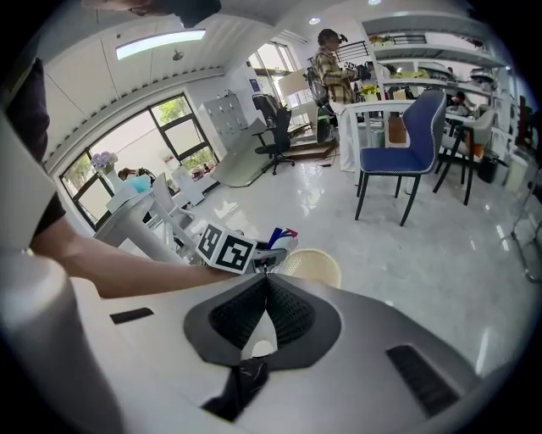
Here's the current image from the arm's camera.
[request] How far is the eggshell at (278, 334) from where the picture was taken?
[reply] I don't see an eggshell.
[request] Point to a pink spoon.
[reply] I don't see the pink spoon anywhere in the frame.
[request] Is distance camera to pixel (223, 127) smaller than 4.7 m? Write 1 for yes and 0 for no.
[reply] 1
[request] Distance of pixel (164, 224) relative to pixel (182, 180)?
[reply] 2.11 m.
